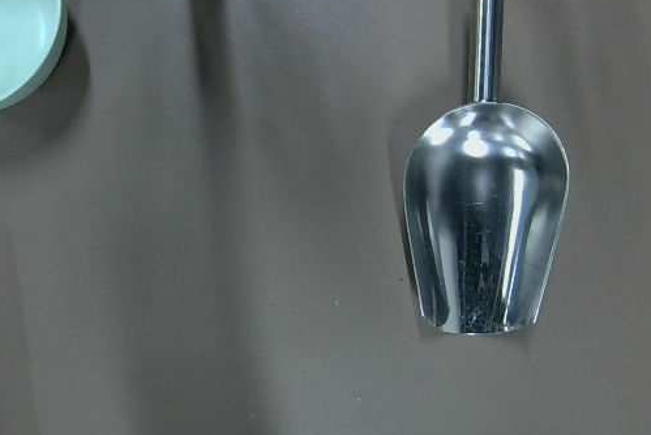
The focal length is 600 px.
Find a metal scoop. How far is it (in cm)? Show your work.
Position in the image: (485, 183)
Endpoints: (419, 139), (559, 139)
Size in pixels = 559 - 419 = 140 px
Physical size ≈ 7.9 cm
Distance = focal length * physical size / size in pixels = 600 * 7.9 / 140 = 33.9 cm
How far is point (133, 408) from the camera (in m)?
0.404
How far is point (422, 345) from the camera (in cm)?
39.2
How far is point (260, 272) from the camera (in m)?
0.406
